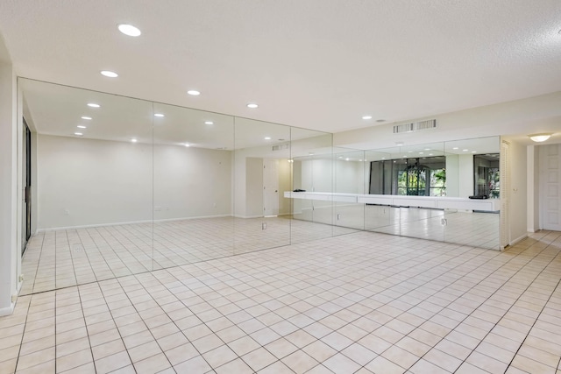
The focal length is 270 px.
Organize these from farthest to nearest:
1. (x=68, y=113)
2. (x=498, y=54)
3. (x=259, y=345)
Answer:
(x=68, y=113) → (x=498, y=54) → (x=259, y=345)

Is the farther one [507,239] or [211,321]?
[507,239]

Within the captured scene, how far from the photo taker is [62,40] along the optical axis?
233cm

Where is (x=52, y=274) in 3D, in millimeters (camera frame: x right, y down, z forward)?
(-3103, 1191, 3619)

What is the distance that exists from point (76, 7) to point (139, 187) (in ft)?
9.49

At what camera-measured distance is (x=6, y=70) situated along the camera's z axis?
8.77ft

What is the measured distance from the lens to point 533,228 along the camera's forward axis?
716cm

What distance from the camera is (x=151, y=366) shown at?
189 cm

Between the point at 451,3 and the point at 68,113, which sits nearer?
the point at 451,3

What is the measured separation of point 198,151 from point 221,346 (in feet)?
13.3

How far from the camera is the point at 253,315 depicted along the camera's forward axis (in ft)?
8.65

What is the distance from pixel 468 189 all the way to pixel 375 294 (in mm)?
3987

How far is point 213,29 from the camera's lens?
2.14 m

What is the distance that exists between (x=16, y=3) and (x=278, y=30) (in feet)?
5.92

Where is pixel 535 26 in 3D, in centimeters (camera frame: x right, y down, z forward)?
(199, -125, 208)

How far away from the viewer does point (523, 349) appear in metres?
2.12

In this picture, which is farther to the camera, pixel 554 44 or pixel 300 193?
pixel 300 193

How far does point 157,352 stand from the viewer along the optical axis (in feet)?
6.75

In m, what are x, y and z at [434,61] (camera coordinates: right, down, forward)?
(1.56, -1.27, 2.70)

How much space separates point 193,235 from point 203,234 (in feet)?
0.96

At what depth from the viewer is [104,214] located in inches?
173

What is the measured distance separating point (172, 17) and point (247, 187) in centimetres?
503

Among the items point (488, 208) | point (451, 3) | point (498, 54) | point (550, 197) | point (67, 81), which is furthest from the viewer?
point (550, 197)
